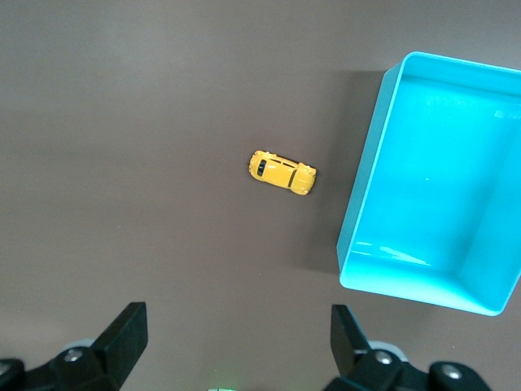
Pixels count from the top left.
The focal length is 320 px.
Where is the yellow beetle car relative to my fingertips, in my own frame? [m] Use a full sentence.

Seen from the gripper's frame, the fingertips reach the yellow beetle car by moving 0.029 m right, 0.065 m up and 0.331 m forward.

